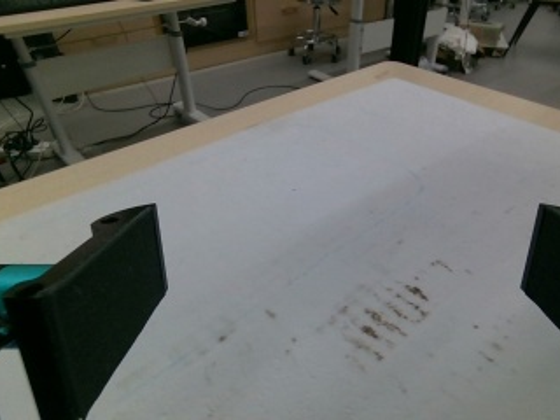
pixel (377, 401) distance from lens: 19 centimetres.
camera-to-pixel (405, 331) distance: 22 centimetres.
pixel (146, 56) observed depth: 171 centimetres.
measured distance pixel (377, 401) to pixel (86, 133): 199 centimetres.
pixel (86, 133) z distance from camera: 187 centimetres.
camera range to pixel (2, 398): 20 centimetres.
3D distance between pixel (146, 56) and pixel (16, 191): 155 centimetres.
